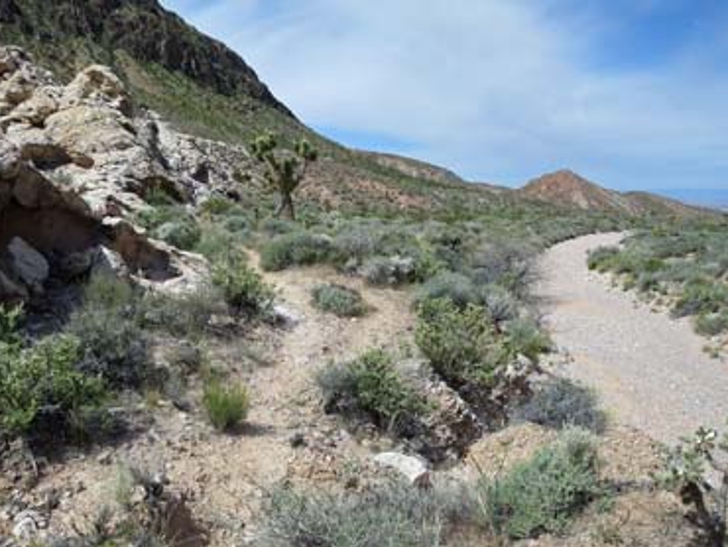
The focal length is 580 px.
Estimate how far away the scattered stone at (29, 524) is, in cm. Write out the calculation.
Edge pixels: (13, 524), (48, 524)
True span ~ 23.6 cm
Span in the image = 48 - 13 = 35 px
Depth = focal length * true span / span in the image = 580 * 23.6 / 35 = 391.1 cm
